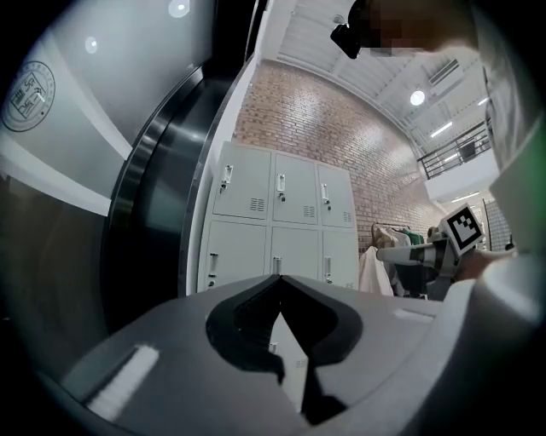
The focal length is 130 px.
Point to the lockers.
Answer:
(281,229)

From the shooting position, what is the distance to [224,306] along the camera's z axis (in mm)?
58

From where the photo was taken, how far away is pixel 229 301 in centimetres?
6.2

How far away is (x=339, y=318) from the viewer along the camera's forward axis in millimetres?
47

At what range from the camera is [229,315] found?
0.052 meters
